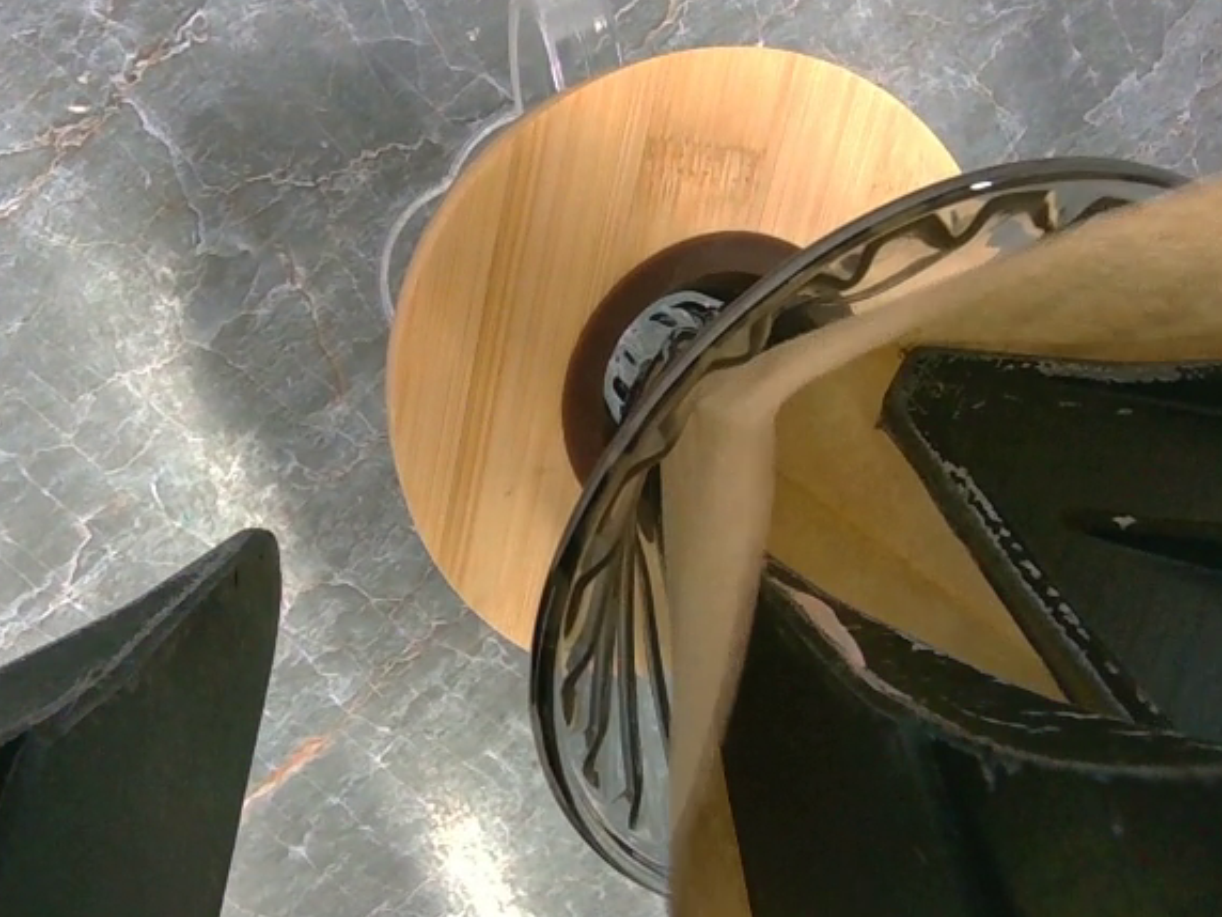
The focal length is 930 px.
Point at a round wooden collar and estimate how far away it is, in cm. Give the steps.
Location: (723, 140)
Opposite edges: (408, 503), (813, 57)
Size in pixels = √((813 − 408)² + (503 − 57)²) = 602 px
True size ≈ 10.3 cm
Distance from the camera = focal length × true size ÷ size in pixels = 930 × 10.3 ÷ 602 = 15.9 cm
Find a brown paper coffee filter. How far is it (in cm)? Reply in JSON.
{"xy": [1188, 291], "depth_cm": 10.7}
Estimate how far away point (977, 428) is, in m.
0.124
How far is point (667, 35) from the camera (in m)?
0.241
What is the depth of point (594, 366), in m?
0.162
